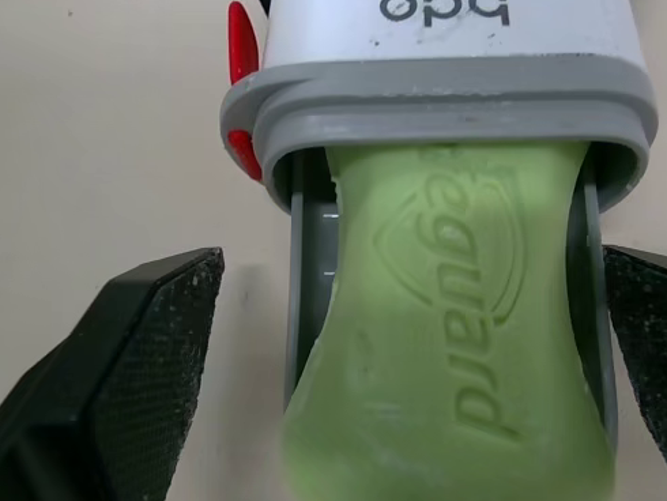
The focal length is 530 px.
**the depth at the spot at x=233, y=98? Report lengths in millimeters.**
That's 88 millimeters.

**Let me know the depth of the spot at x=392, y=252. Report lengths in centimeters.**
Its depth is about 7.4 centimeters.

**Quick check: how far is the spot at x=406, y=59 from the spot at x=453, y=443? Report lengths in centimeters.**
It's about 5.5 centimeters.

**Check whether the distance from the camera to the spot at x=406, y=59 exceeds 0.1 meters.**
No

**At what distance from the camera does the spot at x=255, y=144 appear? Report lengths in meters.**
It's about 0.087 meters away.

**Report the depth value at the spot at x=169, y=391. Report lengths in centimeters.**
7.8 centimeters.

